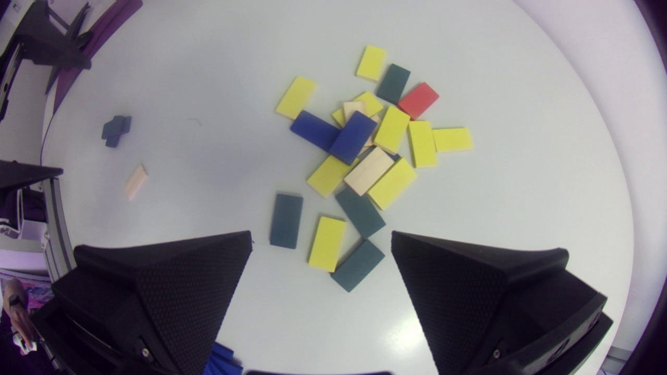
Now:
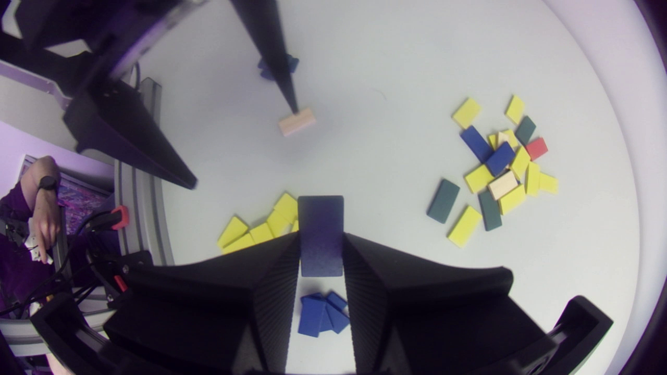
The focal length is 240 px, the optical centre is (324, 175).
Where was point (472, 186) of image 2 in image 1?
[319, 188]
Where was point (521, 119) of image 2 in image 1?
[385, 71]
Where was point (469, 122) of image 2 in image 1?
[299, 107]
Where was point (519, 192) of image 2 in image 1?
[401, 170]
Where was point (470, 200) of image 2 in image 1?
[324, 208]
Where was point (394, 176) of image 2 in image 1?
[222, 210]
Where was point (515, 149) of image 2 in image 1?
[377, 115]
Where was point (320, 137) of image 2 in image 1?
[154, 192]
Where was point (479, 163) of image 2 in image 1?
[325, 155]
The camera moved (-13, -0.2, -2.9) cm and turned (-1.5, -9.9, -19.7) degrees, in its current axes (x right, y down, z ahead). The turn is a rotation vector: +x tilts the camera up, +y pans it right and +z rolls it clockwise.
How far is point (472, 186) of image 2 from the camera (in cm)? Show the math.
Same point in image 1: (319, 188)
Lens distortion: too large to triangulate
Depth ≈ 21.8 cm
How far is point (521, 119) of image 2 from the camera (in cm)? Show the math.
Same point in image 1: (385, 71)
Lens distortion: too large to triangulate
Depth ≈ 22.4 cm
